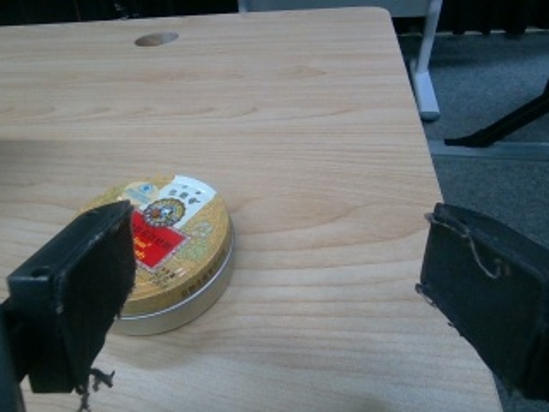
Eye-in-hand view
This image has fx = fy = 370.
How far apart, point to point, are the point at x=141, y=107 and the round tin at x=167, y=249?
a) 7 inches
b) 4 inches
a)
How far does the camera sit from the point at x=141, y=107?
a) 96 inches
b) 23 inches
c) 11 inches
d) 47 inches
c)
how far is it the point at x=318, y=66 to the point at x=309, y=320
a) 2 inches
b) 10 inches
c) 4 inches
b)
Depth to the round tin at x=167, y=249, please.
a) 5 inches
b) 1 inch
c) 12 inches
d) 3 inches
a)
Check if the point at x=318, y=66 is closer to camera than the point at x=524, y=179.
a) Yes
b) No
a)
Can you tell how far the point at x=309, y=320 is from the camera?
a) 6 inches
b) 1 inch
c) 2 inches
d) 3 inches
a)
